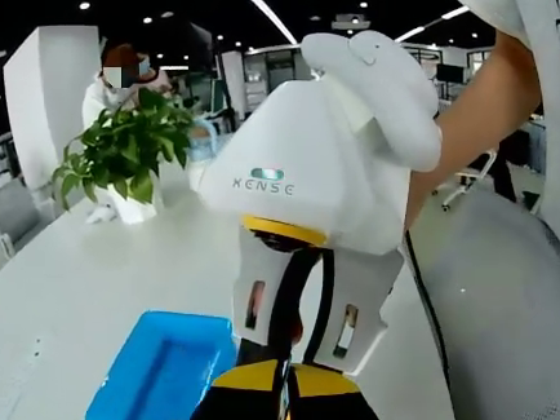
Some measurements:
Compute the depth of the plant at column 124, row 146 in camera coordinates. Roughly is fine. Answer: 0.51 metres
Does the spot at pixel column 190, row 414 or the spot at pixel column 370, row 247 sit farther from the camera? Answer: The spot at pixel column 190, row 414
Checking: how far is the spot at pixel column 354, row 207 from my camera right now? Roughly is fine. Answer: 0.08 metres
I'm wondering how far the plant at column 124, row 146 is from the spot at pixel column 435, row 294. Roughly is fine. Answer: 0.63 metres
Estimate depth: the spot at pixel column 116, row 346. Roughly is fine. Answer: 0.30 metres
How far apart are the spot at pixel column 354, row 207 and the spot at pixel column 116, row 346 in real space, point to point? Roughly is fine. Answer: 0.39 metres
